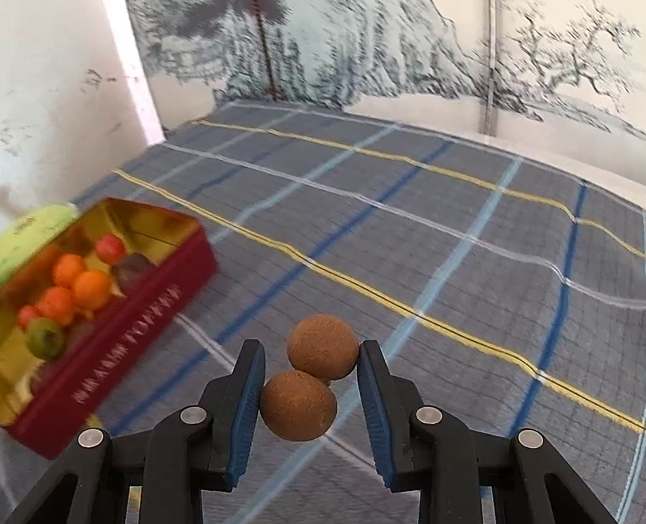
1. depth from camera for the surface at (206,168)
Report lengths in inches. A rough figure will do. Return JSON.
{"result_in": 19}
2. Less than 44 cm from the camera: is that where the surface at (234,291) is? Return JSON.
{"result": true}
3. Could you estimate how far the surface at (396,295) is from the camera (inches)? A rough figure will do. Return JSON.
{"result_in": 10}
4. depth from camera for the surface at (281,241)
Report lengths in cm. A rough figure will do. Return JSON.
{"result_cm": 32}
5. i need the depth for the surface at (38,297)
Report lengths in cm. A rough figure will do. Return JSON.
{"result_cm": 28}
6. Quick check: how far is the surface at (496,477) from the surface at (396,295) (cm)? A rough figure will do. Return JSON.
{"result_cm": 20}
